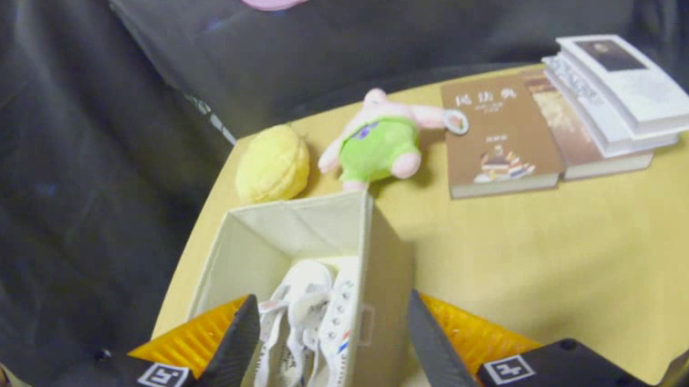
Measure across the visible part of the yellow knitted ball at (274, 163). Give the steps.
Actual size: about 15.7 cm
Edge pixels: (233, 174), (311, 155)
Size in the image = sqrt((311 - 233)^2 + (174 - 155)^2) = 80 px
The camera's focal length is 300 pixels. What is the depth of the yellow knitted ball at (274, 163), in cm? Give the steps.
Distance from the camera = focal length * actual size / size in the image = 300 * 15.7 / 80 = 58.9 cm
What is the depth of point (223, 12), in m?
0.631
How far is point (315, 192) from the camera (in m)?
0.562
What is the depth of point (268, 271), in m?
0.399
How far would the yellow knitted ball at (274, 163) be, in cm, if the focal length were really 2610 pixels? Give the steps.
Distance from the camera = focal length * actual size / size in the image = 2610 * 15.7 / 80 = 512.2 cm
